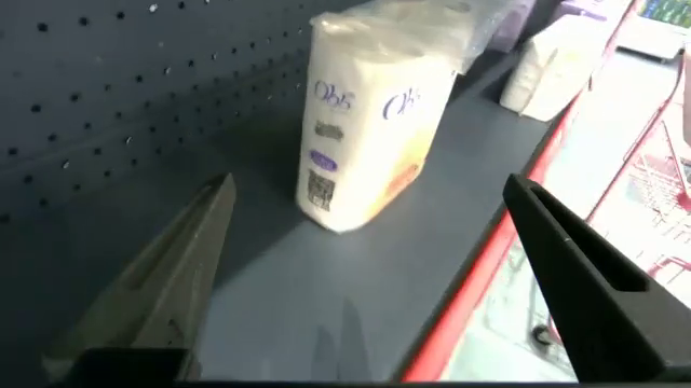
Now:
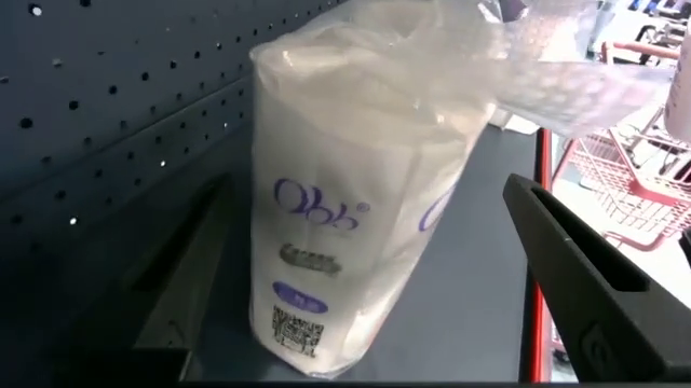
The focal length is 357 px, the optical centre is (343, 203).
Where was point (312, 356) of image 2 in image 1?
[328, 210]
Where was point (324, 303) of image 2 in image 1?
[335, 162]
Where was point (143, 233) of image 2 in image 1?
[238, 146]
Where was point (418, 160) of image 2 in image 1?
[376, 70]
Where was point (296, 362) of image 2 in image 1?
[318, 217]
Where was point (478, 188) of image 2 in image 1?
[481, 153]
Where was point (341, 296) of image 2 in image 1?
[344, 157]
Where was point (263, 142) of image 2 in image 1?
[312, 63]
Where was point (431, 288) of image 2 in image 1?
[421, 206]
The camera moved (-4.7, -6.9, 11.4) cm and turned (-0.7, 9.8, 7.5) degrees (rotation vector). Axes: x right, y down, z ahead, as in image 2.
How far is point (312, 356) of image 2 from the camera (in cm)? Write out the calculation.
In image 1: (328, 210)
Lens distortion: small
Without the rotation = (328, 210) rotated by (0.7, -9.8, -7.5) degrees = (267, 212)
Disparity in y = 212 - 356 = -144 px
Pixels from centre = 212 - 203 = 9 px
Depth = (focal length × move down - pixels from centre × move ahead) / disparity = (357 × (-6.9) - 9 × 11.4) / (-144) = (-2463.3 - 102.6) / (-144) = -2565.9 / (-144) = 17.8 cm
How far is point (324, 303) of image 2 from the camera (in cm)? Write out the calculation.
In image 1: (335, 162)
Lens distortion: small
Without the rotation = (335, 162) rotated by (0.7, -9.8, -7.5) degrees = (267, 162)
Disparity in y = 162 - 303 = -141 px
Pixels from centre = 162 - 203 = -41 px
Depth = (focal length × move down - pixels from centre × move ahead) / disparity = (357 × (-6.9) - (-41) × 11.4) / (-141) = (-2463.3 - (-467.4)) / (-141) = -1995.9 / (-141) = 14.2 cm
